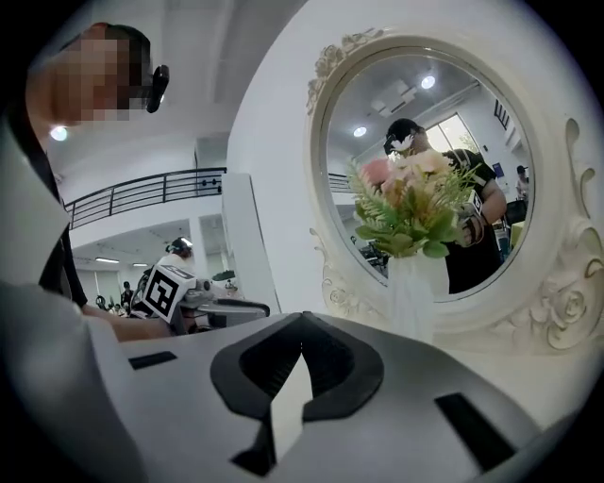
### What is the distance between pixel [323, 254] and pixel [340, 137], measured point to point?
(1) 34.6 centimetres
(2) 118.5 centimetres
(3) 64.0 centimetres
1

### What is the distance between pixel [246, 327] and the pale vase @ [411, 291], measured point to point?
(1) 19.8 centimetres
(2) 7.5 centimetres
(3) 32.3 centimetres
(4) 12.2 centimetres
1

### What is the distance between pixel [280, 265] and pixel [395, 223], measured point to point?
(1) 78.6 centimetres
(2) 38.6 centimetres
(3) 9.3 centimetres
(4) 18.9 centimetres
1

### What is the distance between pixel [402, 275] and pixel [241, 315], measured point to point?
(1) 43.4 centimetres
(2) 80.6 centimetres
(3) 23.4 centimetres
3

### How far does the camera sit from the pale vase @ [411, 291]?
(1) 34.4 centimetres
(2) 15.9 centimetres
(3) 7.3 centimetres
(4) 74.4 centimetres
2

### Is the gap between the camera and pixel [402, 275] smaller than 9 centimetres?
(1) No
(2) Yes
1

